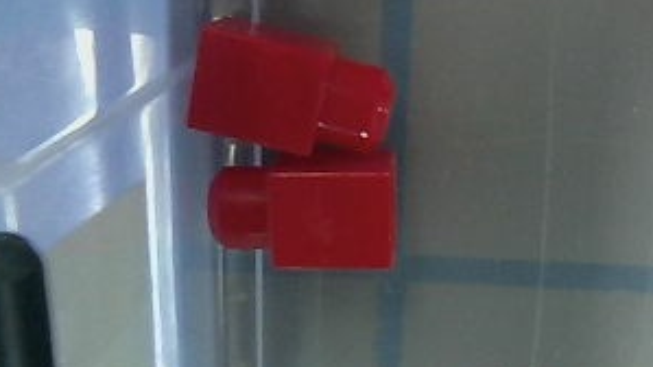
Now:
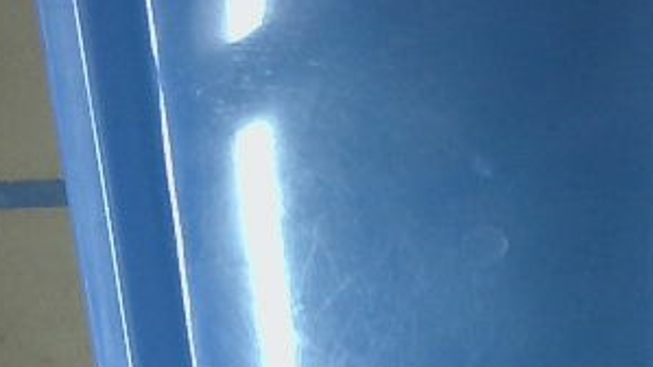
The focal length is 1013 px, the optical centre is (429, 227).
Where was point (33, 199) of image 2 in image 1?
out of view
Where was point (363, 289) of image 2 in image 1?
out of view
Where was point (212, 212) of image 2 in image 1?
out of view
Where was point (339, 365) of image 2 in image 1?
out of view
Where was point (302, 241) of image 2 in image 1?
out of view
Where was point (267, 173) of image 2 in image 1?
out of view
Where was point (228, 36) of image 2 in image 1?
out of view
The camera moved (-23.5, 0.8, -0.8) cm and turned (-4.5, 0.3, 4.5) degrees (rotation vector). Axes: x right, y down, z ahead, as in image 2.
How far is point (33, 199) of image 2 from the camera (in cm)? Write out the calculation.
Same point in image 1: out of view, so can't triangulate
Depth by eye ≈ 34.3 cm
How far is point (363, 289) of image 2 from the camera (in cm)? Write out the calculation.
Same point in image 1: out of view, so can't triangulate
Depth by eye ≈ 36.1 cm
